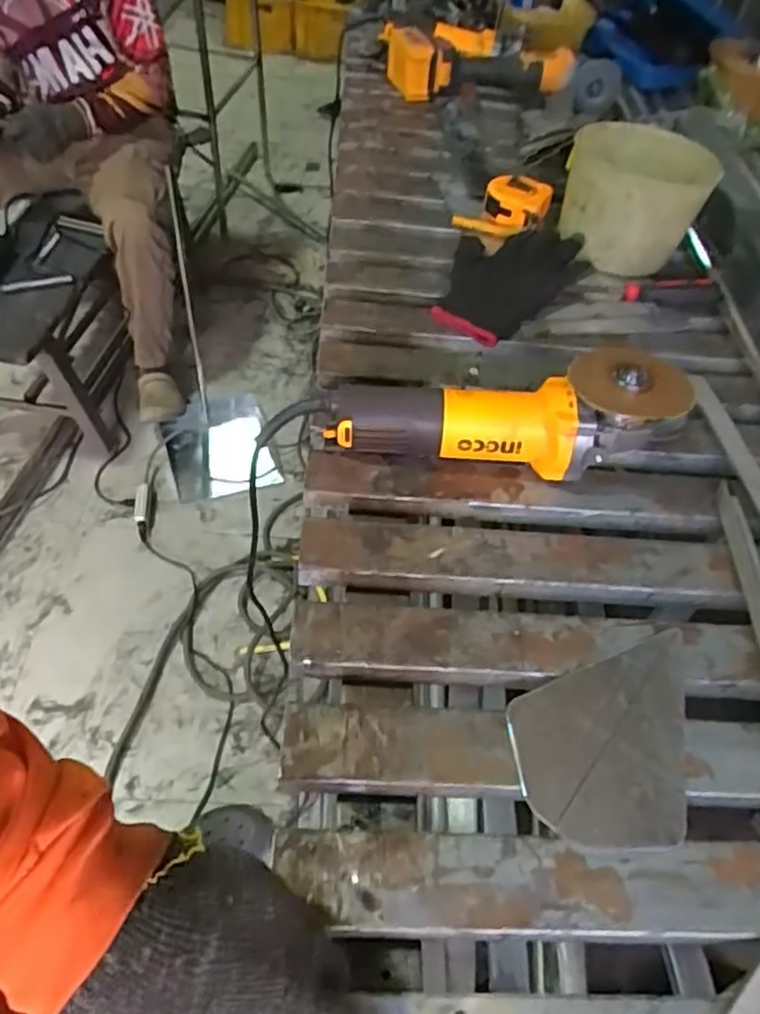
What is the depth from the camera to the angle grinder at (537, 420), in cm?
56.4
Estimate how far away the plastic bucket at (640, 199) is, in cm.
81.4
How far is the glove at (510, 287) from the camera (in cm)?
75.7
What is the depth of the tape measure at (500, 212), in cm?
86.1
